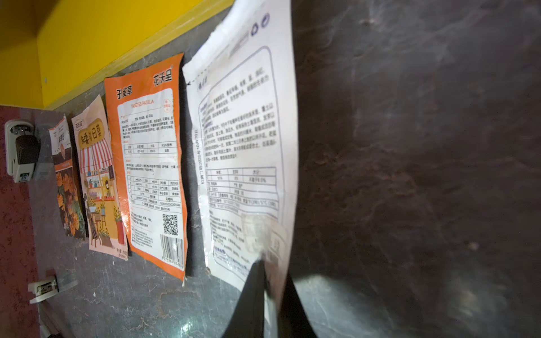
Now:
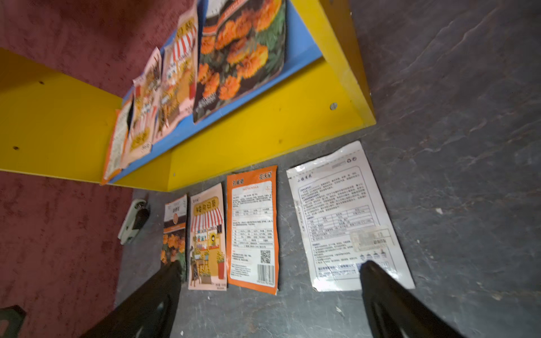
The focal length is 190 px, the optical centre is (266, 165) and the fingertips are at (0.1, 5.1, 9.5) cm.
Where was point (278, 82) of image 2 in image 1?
out of view
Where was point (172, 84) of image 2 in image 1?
out of view
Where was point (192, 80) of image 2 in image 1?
out of view
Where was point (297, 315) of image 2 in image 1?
[215, 315]
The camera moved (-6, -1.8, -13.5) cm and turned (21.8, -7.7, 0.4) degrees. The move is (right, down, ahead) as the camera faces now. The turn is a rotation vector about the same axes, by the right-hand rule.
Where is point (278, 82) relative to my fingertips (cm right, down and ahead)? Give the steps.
Match in image 1: out of view, so can't triangulate
Estimated depth ~ 14.0 cm
Right of the camera ~ 0.8 cm
Down from the camera ~ -5.7 cm
Offset = (right, down, depth) - fingertips = (0.8, -5.7, 14.0) - (0.1, 5.1, 9.5) = (0.7, -10.8, 4.5) cm
Between the fingers? no
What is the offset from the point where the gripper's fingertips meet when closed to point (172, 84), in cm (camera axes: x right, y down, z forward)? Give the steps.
Match in image 1: out of view, so can't triangulate
Estimated depth ~ 26.3 cm
Right of the camera ~ -13.2 cm
Down from the camera ~ -10.5 cm
Offset = (right, down, depth) - fingertips = (-13.2, -10.5, 26.3) - (0.1, 5.1, 9.5) = (-13.3, -15.6, 16.8) cm
Between the fingers? no
